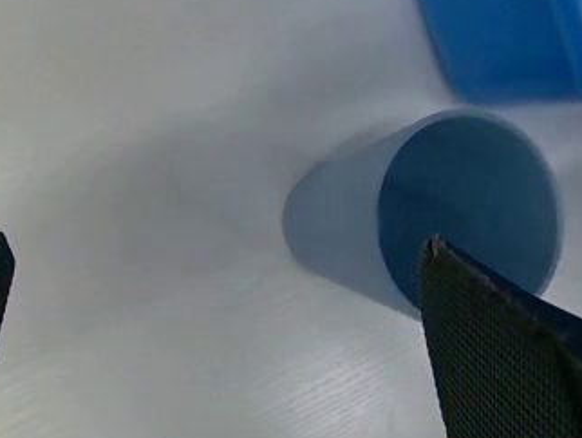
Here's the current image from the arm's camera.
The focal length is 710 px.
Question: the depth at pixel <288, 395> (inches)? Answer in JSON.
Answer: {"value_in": 15.2}

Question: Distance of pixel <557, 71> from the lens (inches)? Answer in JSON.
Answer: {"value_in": 12.6}

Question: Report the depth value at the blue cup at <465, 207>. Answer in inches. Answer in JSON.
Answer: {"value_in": 13.4}

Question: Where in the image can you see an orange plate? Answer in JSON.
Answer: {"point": null}

